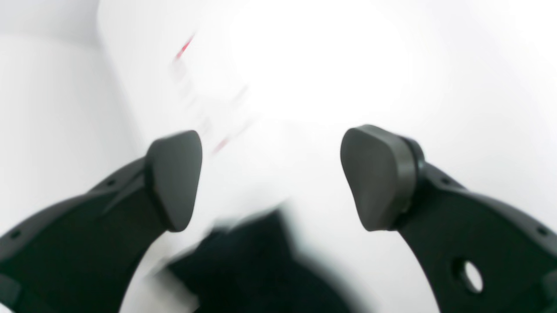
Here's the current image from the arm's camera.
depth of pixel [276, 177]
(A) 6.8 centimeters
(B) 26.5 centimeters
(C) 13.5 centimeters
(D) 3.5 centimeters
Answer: B
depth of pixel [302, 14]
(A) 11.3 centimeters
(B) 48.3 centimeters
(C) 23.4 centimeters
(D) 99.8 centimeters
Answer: C
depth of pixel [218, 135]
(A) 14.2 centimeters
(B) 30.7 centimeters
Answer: B
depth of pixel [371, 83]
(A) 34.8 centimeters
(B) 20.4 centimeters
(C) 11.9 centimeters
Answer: B
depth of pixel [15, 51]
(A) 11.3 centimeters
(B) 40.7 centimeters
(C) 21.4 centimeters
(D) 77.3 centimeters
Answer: B
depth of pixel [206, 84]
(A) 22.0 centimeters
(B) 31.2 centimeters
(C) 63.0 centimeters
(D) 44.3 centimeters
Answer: B
